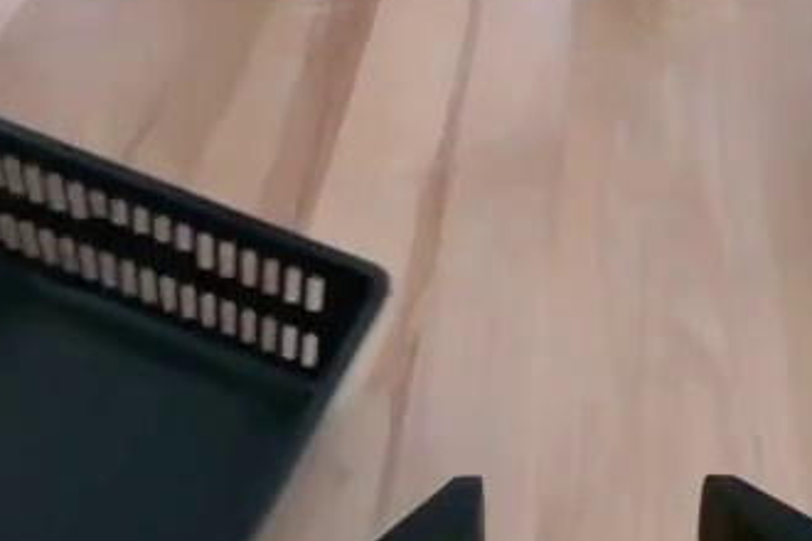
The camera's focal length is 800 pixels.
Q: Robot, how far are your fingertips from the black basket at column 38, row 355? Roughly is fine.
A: My estimate: 20 cm.
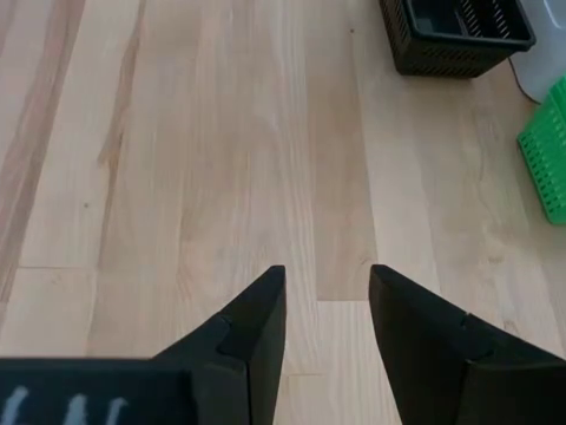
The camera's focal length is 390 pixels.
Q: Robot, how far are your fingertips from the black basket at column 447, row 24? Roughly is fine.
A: My estimate: 37 cm.
